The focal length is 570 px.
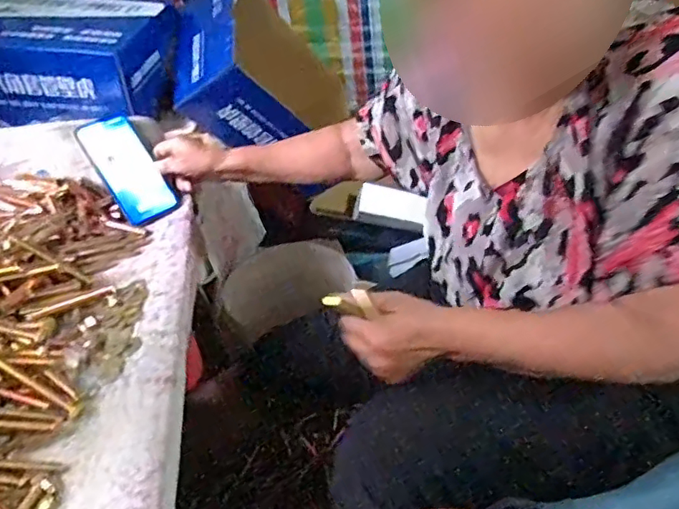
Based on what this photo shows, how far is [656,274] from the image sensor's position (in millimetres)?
461

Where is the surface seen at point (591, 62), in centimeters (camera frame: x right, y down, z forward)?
(22.4, -17.0, 48.6)

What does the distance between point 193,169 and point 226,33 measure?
0.412 metres

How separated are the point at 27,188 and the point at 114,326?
29.3 cm

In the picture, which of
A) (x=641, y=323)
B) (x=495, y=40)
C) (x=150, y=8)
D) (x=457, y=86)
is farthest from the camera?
(x=150, y=8)

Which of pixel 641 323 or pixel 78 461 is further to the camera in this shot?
pixel 78 461

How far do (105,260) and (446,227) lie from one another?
44.5 cm

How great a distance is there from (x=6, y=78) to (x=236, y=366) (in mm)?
663

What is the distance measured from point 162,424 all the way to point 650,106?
20.44 inches

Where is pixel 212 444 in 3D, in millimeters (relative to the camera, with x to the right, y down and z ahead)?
(-208, 314, 959)

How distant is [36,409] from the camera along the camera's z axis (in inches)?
22.35

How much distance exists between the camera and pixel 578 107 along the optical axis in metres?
0.510

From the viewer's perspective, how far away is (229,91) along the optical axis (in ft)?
3.601

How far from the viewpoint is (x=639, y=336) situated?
1.581 feet

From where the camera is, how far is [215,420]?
38.16 inches

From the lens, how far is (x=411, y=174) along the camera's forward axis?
77.0 centimetres

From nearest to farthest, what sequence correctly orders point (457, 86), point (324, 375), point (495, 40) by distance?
point (495, 40), point (457, 86), point (324, 375)

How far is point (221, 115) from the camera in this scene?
112.2 centimetres

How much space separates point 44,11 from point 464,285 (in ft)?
3.316

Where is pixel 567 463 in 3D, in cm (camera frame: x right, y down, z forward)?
(31.7, 29.1, 76.8)

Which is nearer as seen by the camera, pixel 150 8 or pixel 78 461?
pixel 78 461

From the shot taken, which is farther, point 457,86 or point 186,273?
point 186,273

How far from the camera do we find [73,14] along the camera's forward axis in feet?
3.762
